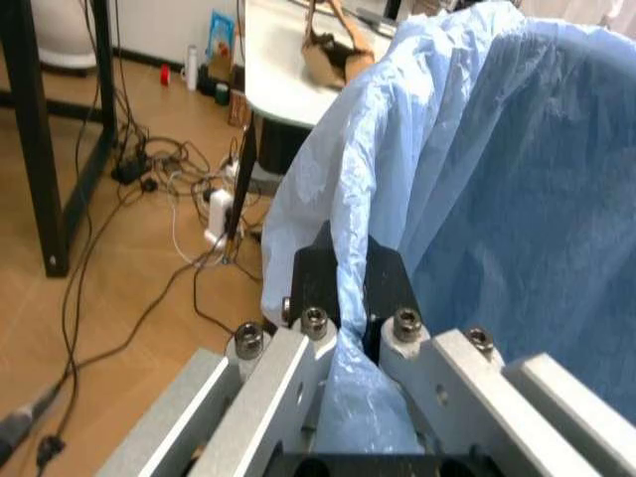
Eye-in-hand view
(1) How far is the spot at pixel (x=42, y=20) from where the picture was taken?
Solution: 1746mm
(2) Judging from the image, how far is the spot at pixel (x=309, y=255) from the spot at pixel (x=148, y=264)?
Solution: 1247mm
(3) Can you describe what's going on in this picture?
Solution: A metal gripper is holding a fold of thin, light-blue plastic that fills much of the right side. Behind it are a white table and a black frame standing on a tan floor. Dark and white cables lie tangled across the floor on the left.
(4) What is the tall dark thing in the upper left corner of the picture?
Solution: It is a black frame that looks like the leg of a table or stand.
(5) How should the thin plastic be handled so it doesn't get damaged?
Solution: Pull gently to avoid tearing it.
